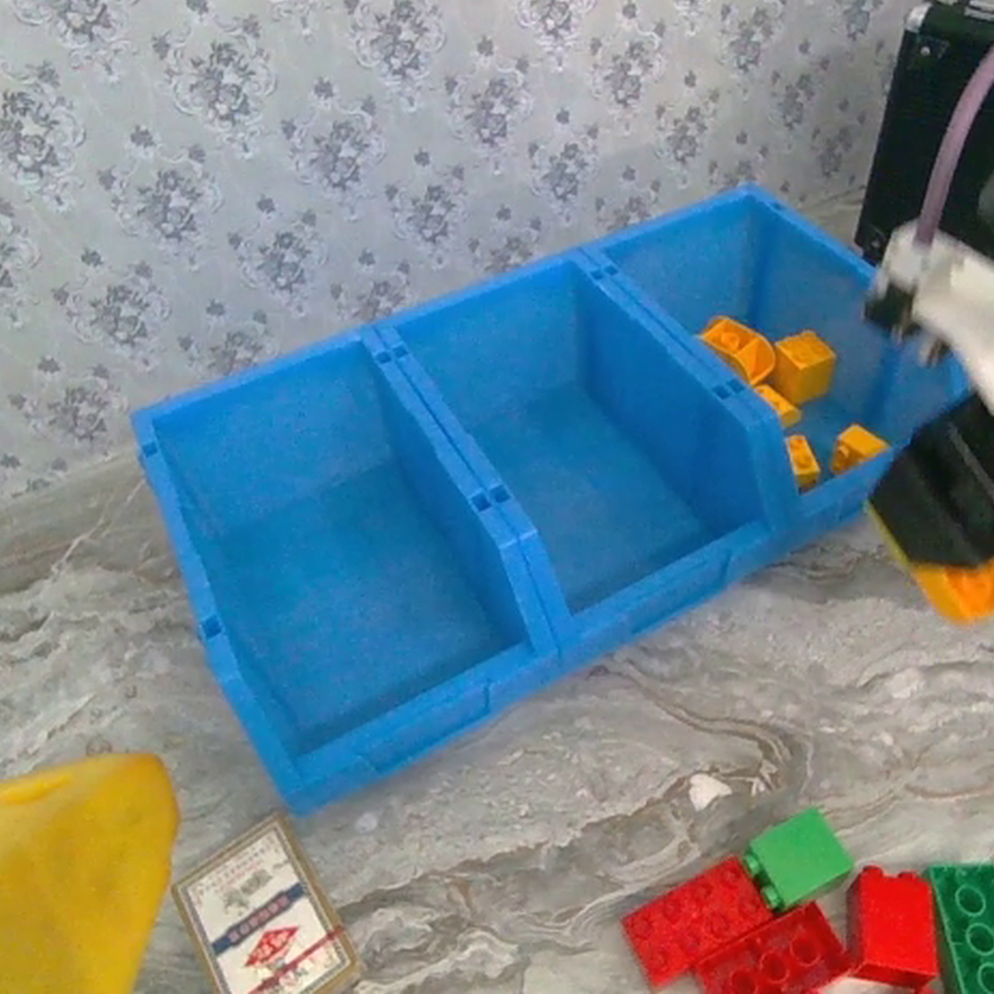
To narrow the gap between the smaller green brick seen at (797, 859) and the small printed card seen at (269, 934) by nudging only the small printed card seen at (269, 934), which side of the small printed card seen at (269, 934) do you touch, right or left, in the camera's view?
left
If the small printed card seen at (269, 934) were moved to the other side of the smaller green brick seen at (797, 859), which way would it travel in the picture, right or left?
right
